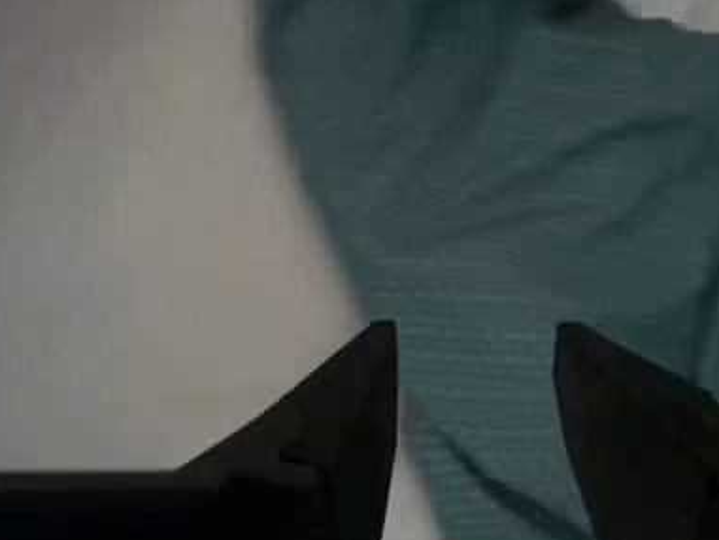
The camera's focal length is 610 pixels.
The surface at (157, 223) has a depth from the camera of 35.7 cm.
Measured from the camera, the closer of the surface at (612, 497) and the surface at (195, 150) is the surface at (612, 497).
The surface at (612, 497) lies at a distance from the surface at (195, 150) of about 32.9 cm.
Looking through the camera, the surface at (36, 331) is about 34.6 cm away.
